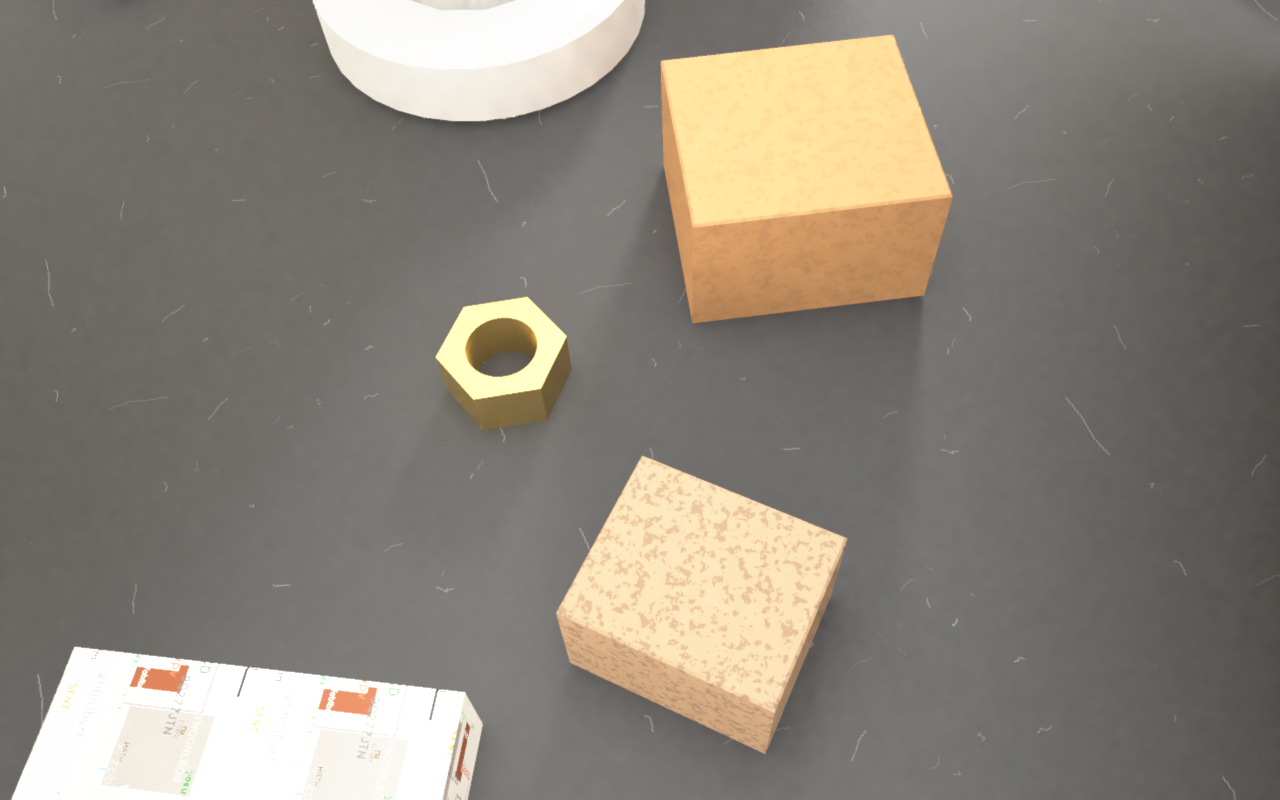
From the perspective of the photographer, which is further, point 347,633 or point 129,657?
point 347,633

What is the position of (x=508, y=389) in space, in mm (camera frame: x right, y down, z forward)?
(-43, -3, 359)

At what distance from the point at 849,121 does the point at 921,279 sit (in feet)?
0.203

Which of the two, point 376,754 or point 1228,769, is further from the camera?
point 1228,769

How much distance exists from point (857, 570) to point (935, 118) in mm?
204

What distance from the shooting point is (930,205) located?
35.6 cm

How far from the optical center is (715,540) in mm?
304

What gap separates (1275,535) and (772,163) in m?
0.198

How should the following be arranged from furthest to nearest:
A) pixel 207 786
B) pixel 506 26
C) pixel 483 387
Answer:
pixel 506 26 > pixel 483 387 > pixel 207 786

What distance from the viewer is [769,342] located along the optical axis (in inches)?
15.37

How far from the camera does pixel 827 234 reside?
1.188 ft

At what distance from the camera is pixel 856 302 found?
1.300 feet

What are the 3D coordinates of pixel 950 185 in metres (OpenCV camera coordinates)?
(0.121, -0.084, 0.427)

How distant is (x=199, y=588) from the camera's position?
1.142 feet

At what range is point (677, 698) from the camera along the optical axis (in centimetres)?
30.8

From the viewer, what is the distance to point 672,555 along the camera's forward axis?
302 mm

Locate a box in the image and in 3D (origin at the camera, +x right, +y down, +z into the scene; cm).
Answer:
[701,601], at (1.7, 5.4, 29.5)

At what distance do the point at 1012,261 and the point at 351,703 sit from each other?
0.908 feet
